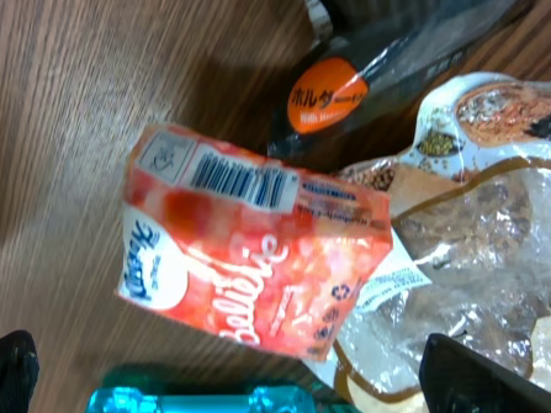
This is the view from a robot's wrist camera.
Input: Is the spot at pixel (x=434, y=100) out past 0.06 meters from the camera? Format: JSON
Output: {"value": true}
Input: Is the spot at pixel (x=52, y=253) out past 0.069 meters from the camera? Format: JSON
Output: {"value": true}
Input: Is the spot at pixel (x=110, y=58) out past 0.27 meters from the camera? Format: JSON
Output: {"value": false}
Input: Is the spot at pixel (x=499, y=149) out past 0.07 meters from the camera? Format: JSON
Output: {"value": true}
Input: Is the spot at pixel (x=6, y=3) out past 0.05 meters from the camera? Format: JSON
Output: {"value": true}
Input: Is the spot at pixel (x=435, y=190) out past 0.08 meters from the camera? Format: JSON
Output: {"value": true}
